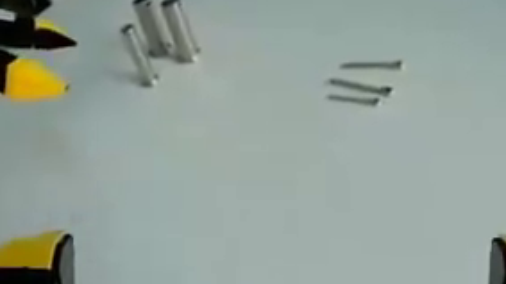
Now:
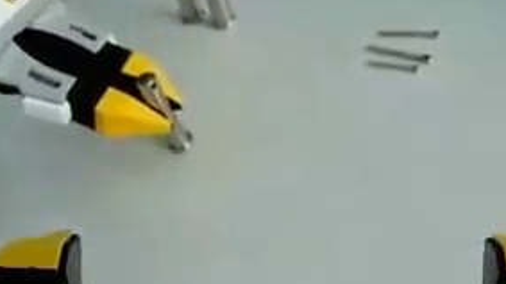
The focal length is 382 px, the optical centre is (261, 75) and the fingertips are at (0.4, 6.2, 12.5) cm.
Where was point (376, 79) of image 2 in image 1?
[341, 112]
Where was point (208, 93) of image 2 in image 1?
[174, 129]
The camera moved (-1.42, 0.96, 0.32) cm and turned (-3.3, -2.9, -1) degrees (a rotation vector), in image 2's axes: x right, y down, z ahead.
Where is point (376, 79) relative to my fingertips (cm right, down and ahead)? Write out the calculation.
Same point in image 1: (341, 112)
Lens distortion: too large to triangulate
Depth by eye ≈ 27.2 cm
Right of the camera ≈ 8.4 cm
Down from the camera ≈ 0.3 cm
Offset = (right, down, depth) − fingertips = (8.4, 0.3, 27.2) − (0.4, 6.2, 12.5) = (8.0, -5.9, 14.7) cm
Between the fingers? no
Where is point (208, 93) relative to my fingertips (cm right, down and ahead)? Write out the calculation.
Same point in image 1: (174, 129)
Lens distortion: too large to triangulate
Depth by eye ≈ 29.9 cm
Right of the camera = (x − centre x) × depth / focal length = (208 − 261) × 29.9 / 382 = -4.1 cm
Down from the camera = (y − centre y) × depth / focal length = (93 − 75) × 29.9 / 382 = 1.4 cm
Offset = (right, down, depth) − fingertips = (-4.1, 1.4, 29.9) − (0.4, 6.2, 12.5) = (-4.5, -4.8, 17.4) cm
Between the fingers? no
